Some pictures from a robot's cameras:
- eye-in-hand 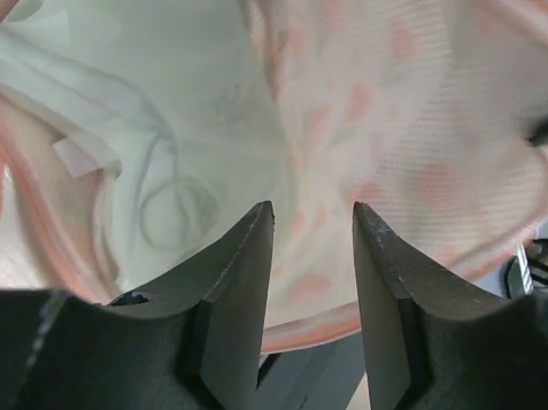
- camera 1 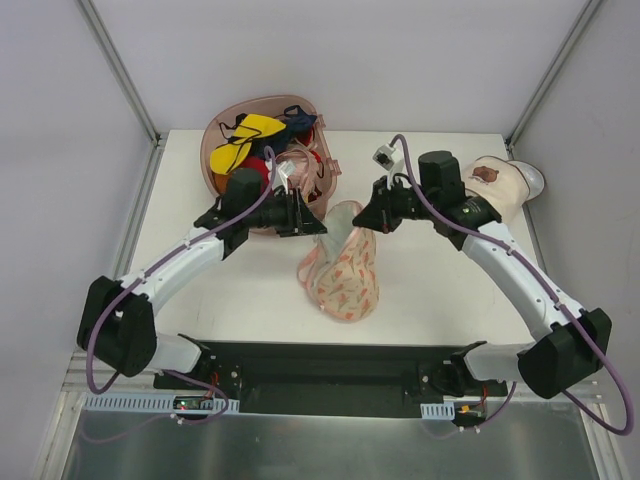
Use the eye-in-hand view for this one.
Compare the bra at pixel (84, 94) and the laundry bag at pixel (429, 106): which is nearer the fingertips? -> The laundry bag.
